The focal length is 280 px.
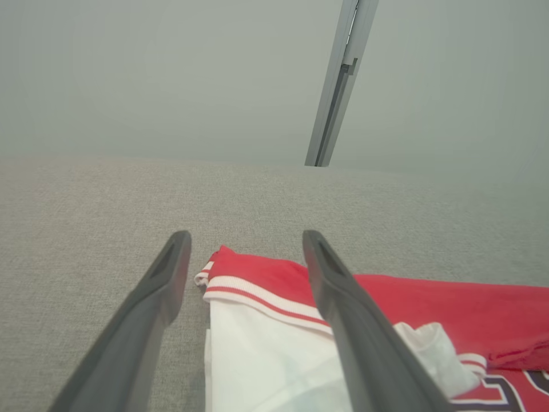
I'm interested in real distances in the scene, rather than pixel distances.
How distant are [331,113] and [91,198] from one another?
0.578m

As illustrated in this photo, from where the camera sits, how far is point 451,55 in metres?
0.648

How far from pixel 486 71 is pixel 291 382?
0.836 metres

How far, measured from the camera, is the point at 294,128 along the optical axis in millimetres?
687

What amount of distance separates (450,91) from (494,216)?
0.464 meters

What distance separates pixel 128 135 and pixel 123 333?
665mm

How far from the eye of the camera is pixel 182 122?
629 millimetres

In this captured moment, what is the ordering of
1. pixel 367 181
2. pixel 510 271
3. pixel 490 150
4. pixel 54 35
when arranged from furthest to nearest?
1. pixel 490 150
2. pixel 54 35
3. pixel 367 181
4. pixel 510 271

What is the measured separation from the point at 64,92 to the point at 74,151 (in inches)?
5.30

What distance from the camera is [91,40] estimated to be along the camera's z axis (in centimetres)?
50.5

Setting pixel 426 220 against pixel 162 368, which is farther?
pixel 426 220

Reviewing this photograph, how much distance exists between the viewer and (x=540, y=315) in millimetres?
215

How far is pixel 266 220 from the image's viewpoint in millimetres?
277

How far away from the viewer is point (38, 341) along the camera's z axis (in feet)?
0.490

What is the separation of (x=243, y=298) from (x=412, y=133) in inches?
28.76

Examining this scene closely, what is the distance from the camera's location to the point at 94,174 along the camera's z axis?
1.060 feet

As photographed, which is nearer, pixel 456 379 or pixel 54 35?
pixel 456 379

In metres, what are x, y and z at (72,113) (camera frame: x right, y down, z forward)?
(-0.443, -0.203, 0.572)

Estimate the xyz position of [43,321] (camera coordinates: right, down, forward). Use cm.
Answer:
(-14.1, 7.1, 15.9)

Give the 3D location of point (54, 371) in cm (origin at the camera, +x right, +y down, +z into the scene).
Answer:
(-11.8, 8.9, 13.9)

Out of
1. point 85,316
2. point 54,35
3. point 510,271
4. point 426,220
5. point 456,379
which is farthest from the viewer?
point 54,35

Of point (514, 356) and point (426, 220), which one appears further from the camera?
point (426, 220)

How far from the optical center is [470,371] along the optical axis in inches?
5.60
